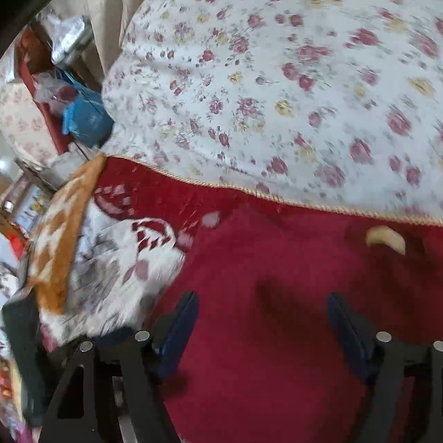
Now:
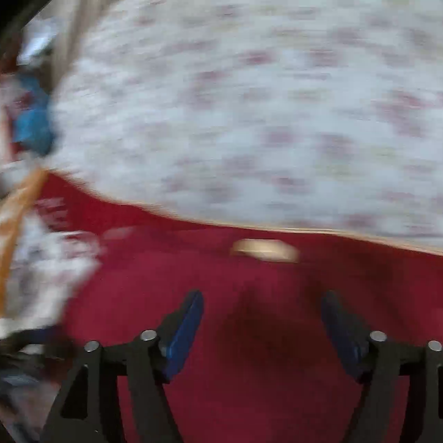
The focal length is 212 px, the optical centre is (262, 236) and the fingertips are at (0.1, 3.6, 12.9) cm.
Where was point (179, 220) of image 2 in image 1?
[286, 204]
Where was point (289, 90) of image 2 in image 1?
[400, 76]
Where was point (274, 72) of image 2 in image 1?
[384, 55]
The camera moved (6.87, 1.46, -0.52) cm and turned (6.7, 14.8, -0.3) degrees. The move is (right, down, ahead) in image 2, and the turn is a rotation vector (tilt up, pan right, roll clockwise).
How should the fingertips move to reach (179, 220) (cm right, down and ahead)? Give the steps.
Same point in image 1: (286, 204)
Lens distortion: too large to triangulate
Estimated depth ≈ 30.2 cm
Right of the camera ≈ -12.5 cm
Down from the camera ≈ -2.4 cm
Offset = (right, down, depth) - fingertips = (-12.5, -2.4, 30.2) - (0.1, 3.6, 12.9) = (-12.6, -6.0, 17.3) cm
Between the fingers? no
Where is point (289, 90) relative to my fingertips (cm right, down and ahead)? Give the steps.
Same point in image 1: (400, 76)
Lens distortion: too large to triangulate
Estimated depth ≈ 19.6 cm
Right of the camera ≈ 3.1 cm
Down from the camera ≈ -16.4 cm
Offset = (right, down, depth) - fingertips = (3.1, -16.4, 19.6) - (0.1, 3.6, 12.9) = (3.0, -20.0, 6.7) cm
Between the fingers? no
